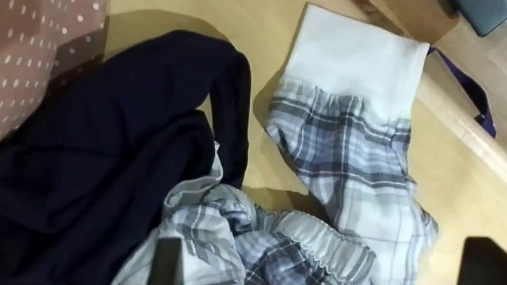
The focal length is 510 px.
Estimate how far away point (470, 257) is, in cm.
15.5
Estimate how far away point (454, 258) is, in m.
0.507
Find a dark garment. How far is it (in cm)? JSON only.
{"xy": [74, 181], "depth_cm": 36.4}
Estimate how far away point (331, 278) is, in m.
0.427
